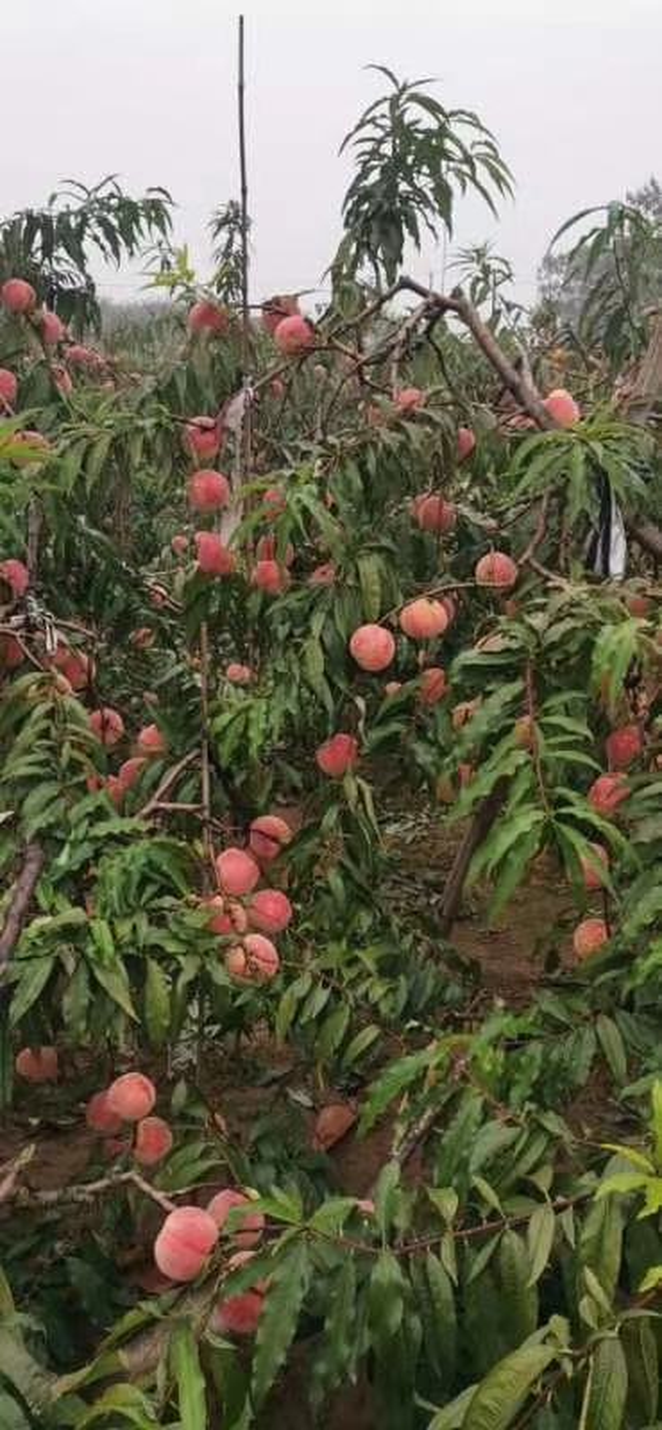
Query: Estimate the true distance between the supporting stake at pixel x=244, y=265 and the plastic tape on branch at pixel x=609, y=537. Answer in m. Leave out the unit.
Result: 0.99
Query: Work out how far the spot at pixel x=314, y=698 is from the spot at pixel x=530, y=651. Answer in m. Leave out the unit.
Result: 0.61
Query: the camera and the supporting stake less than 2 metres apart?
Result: no
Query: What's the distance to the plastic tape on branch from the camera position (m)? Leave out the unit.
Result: 4.13
